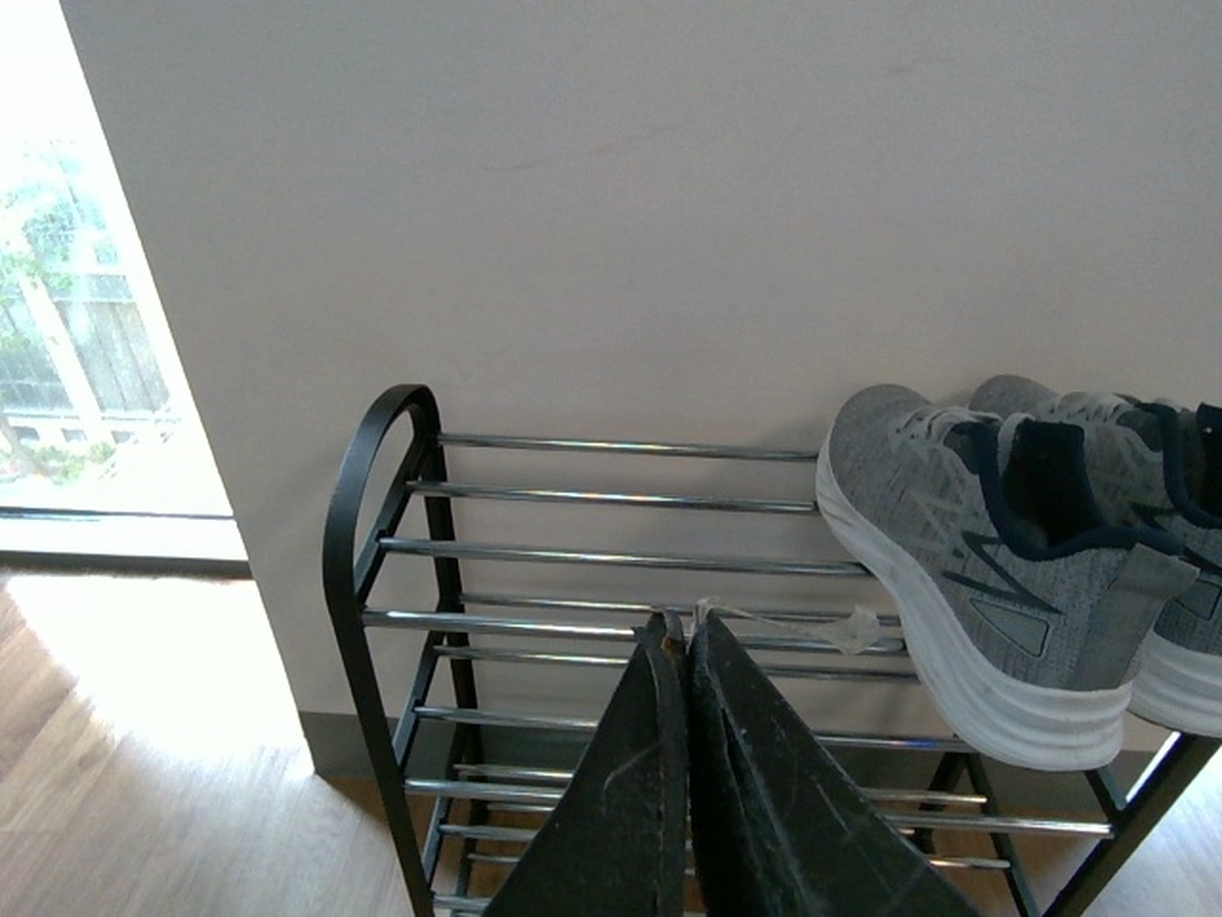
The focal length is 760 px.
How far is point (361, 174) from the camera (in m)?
0.47
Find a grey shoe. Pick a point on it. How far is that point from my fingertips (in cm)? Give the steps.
Where the fingertips would meet: pixel (676, 629), depth ≈ 10.2 cm
Grey shoe: pixel (1028, 600), depth ≈ 29.8 cm
Ahead = object depth - fingertip depth = 29.8 - 10.2 = 19.6 cm
Right of the fingertips ≈ 15.6 cm
Down from the fingertips ≈ 3.1 cm
Distance = √(ahead² + right² + down²) = √(19.6² + 15.6² + 3.1²) = 25.2 cm
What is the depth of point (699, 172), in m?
0.46
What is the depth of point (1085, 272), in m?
0.49
